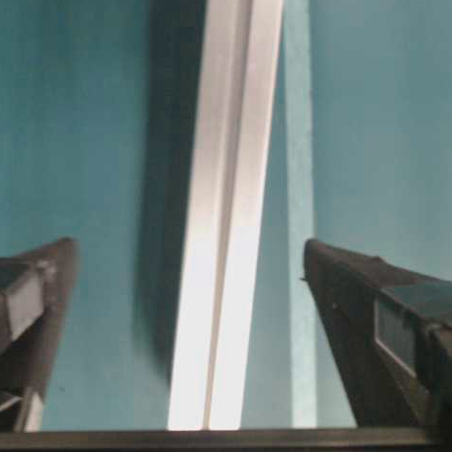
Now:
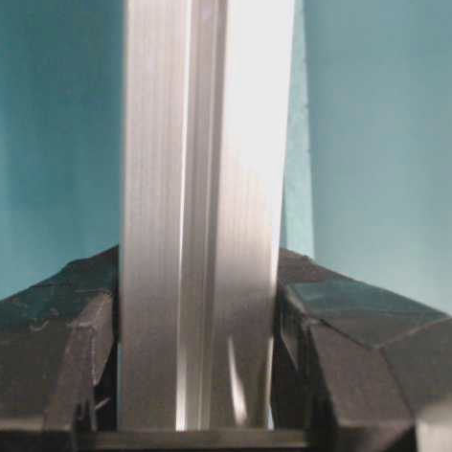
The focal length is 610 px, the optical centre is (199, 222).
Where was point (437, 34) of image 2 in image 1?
[421, 55]
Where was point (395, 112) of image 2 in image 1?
[382, 126]
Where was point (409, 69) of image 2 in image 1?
[395, 86]
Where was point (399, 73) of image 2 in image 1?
[386, 90]
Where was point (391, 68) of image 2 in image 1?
[378, 85]
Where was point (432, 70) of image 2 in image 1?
[417, 88]
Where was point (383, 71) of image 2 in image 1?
[371, 87]
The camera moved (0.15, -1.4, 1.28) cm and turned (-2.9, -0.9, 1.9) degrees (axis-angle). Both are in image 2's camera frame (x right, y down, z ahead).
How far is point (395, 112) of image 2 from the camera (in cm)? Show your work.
Match in image 1: (382, 126)
Lens distortion: small
With the camera's turn undone = (382, 126) rotated by (2.9, 0.9, -1.9) degrees = (390, 87)
Disparity in y = 87 − 112 = -25 px
Pixels from centre = 87 − 222 = -135 px
Depth = (focal length × move down − pixels from centre × move ahead) / disparity = (610 × (-1.4) − (-135) × 1.28) / (-25) = (-854 − (-172.8)) / (-25) = -681.2 / (-25) = 27.2 cm
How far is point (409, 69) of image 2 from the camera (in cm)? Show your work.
Match in image 1: (395, 86)
Lens distortion: small
With the camera's turn undone = (395, 86) rotated by (2.9, 0.9, -1.9) degrees = (403, 46)
Disparity in y = 46 − 69 = -23 px
Pixels from centre = 46 − 222 = -176 px
Depth = (focal length × move down − pixels from centre × move ahead) / disparity = (610 × (-1.4) − (-176) × 1.28) / (-23) = (-854 − (-225.28)) / (-23) = -628.72 / (-23) = 27.3 cm
